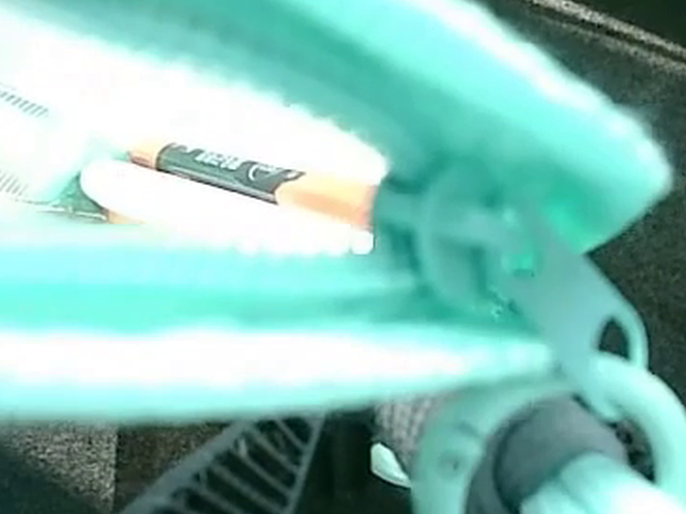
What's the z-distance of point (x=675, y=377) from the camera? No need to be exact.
It's 23 centimeters away.

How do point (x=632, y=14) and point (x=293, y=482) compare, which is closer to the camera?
Closer: point (x=293, y=482)

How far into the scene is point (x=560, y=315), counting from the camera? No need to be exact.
Maybe 10 centimeters.

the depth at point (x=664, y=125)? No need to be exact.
25 centimeters.

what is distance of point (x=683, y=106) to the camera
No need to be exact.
25 centimeters or so.

